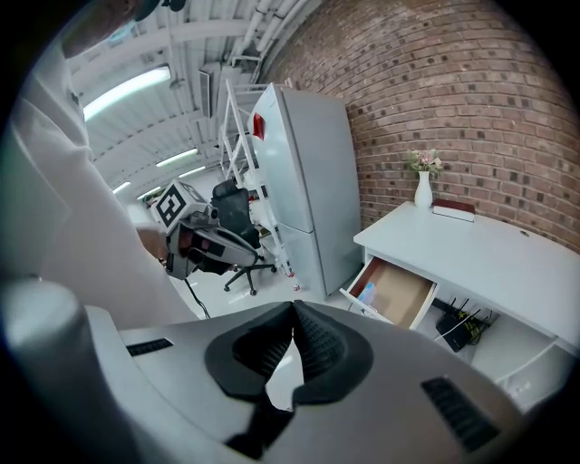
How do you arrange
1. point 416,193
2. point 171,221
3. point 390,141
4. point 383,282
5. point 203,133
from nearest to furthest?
point 171,221 < point 383,282 < point 416,193 < point 390,141 < point 203,133

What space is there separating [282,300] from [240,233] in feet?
2.965

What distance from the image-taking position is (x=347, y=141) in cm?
87.3

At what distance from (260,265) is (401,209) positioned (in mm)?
1628

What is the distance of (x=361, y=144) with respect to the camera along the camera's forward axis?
0.907 meters

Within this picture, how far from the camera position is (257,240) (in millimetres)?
1619

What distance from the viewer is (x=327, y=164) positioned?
0.833 m

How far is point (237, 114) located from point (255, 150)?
37.0 centimetres

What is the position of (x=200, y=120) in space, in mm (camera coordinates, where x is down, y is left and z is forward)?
(-2452, 2003, 2193)

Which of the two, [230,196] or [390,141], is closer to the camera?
[390,141]

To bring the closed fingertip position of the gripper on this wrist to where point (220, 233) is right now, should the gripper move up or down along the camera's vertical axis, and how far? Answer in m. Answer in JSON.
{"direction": "up", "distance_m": 0.050}

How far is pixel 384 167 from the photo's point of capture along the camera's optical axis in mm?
838

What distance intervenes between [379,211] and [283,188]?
2.676 feet

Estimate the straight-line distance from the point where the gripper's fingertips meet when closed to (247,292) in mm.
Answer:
1655

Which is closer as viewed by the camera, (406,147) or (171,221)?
(171,221)

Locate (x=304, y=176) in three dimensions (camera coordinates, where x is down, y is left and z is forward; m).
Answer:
(-0.329, -0.074, 0.772)

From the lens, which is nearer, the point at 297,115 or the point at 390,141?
the point at 297,115

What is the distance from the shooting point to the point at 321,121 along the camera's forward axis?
72.8 cm

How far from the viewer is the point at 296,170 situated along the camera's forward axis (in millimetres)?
739

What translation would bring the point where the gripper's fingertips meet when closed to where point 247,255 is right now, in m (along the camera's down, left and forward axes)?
(-0.015, 0.065, 0.111)

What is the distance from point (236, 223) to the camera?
62.87 inches

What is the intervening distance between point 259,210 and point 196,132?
3.131 meters

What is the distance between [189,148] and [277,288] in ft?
14.886

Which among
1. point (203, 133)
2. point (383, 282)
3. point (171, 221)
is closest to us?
point (171, 221)

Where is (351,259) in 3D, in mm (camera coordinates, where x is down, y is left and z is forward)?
(268, -578, 1253)

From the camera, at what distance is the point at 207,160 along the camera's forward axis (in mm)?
3683

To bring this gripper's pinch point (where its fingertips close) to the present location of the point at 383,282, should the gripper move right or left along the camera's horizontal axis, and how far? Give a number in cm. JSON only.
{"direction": "right", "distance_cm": 46.9}
